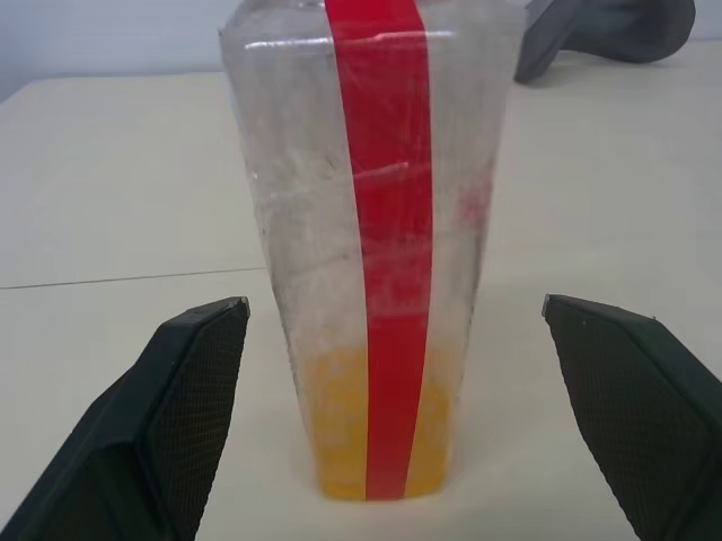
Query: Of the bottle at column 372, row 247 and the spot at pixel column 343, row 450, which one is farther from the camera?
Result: spot at pixel column 343, row 450
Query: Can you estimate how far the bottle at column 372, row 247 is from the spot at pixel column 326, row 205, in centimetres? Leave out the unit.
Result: 1.2
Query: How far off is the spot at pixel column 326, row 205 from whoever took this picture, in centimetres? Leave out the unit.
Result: 8.3
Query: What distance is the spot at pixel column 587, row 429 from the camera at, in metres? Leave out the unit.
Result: 0.085
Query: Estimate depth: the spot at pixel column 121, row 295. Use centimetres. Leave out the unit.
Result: 21.9
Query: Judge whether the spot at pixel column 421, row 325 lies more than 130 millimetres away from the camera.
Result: no
